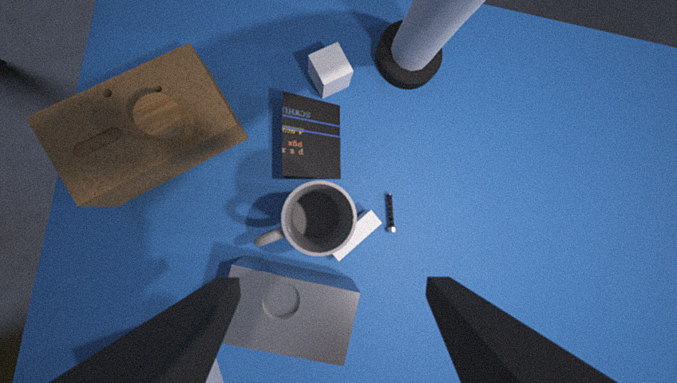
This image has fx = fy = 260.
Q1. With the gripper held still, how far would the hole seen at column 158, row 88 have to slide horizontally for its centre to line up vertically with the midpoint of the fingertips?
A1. 22.9 cm

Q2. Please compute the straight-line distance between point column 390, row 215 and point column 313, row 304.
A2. 14.5 cm

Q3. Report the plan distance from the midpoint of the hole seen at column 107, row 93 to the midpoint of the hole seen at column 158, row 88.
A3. 4.9 cm

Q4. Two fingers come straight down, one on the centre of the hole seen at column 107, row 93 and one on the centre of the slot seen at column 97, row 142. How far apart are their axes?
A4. 5.2 cm

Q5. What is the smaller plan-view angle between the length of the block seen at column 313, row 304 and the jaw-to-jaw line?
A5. 14 deg

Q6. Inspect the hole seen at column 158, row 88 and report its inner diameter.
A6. 0.7 cm

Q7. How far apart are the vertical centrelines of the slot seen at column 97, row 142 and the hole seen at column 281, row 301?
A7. 24.6 cm

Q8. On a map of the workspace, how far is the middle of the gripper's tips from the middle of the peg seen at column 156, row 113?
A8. 19.1 cm

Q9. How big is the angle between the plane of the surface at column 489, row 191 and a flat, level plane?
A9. 0 deg

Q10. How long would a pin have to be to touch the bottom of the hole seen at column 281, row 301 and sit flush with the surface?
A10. 0.8 cm

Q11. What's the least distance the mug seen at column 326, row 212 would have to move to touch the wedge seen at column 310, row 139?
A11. 1.4 cm

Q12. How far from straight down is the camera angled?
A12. 7 deg

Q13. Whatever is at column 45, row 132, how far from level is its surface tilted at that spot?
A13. 0 deg

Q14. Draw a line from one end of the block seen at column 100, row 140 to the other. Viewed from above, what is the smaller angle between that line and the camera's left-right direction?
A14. 30 deg

